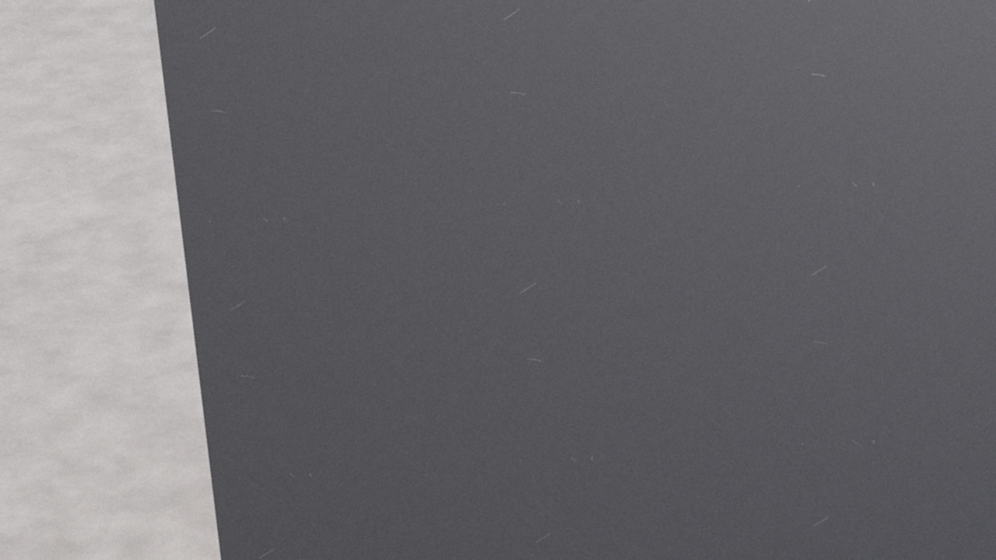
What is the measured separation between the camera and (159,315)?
3.351 meters

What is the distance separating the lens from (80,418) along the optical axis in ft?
10.247

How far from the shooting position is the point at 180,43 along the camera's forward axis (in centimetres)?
71.1

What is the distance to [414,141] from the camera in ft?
2.375

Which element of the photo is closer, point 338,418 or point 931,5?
point 931,5

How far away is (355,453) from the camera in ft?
2.507

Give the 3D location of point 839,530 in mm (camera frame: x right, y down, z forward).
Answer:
(96, 71, 777)

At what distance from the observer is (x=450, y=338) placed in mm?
749

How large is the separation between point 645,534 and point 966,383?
0.099m

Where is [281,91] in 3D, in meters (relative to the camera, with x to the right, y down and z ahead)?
(-0.056, -0.049, 0.717)

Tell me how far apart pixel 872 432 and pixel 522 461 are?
9.7 cm

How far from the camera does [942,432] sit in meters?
0.764

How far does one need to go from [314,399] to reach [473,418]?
44mm

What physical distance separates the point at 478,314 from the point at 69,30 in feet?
11.868

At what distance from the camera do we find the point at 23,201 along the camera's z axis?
369.1 centimetres

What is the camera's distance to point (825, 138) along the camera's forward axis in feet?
2.379

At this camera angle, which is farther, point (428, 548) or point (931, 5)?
point (428, 548)

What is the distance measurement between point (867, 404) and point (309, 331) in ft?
0.508

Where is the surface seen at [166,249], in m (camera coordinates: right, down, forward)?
(-0.423, -0.039, 3.524)

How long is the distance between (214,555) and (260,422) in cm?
210.1
